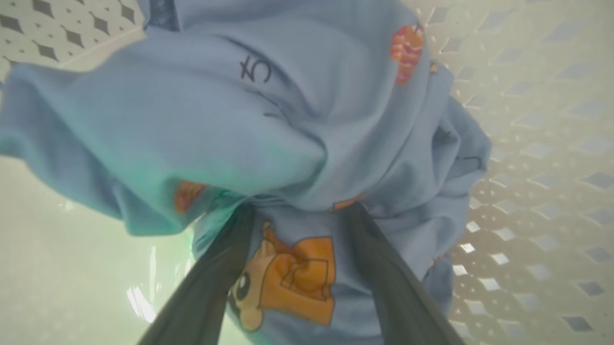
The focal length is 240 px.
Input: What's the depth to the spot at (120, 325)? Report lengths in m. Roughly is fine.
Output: ~0.12 m
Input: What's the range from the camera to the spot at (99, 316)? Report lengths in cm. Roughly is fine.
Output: ~11 cm
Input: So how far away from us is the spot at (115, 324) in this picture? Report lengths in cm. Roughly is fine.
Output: ~12 cm
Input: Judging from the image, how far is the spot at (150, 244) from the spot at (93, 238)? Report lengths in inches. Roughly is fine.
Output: ~1 in
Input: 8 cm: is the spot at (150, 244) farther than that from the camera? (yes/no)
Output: yes
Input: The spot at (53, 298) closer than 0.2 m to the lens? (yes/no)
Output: yes
